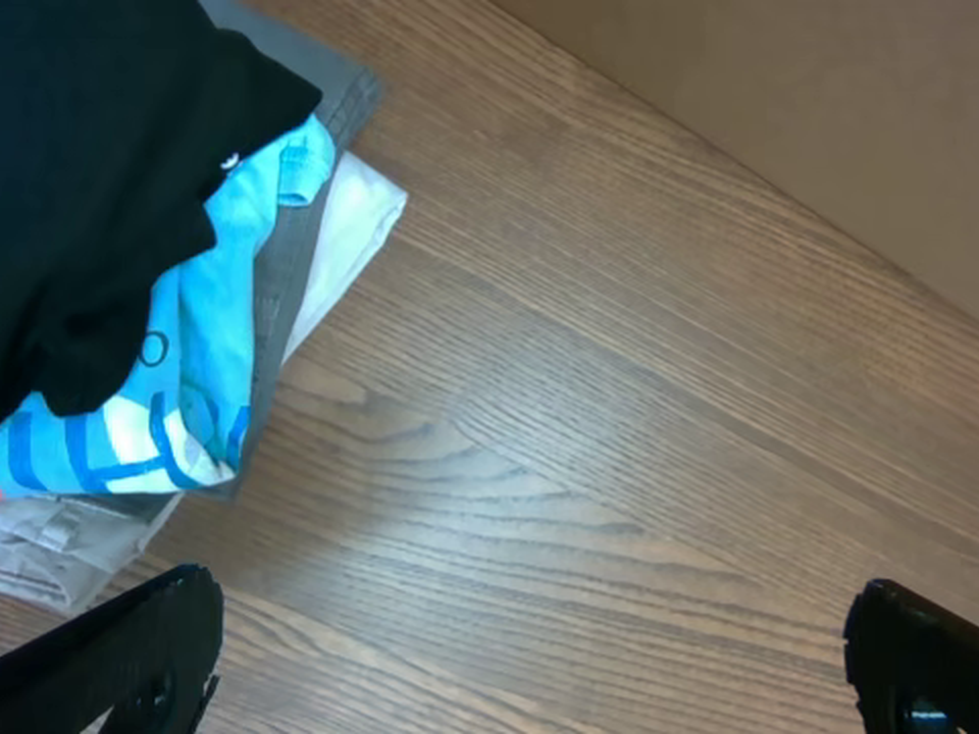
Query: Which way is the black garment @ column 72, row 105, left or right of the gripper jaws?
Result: Left.
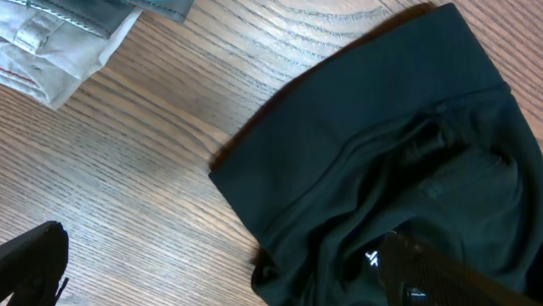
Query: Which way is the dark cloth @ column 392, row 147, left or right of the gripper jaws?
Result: Right.
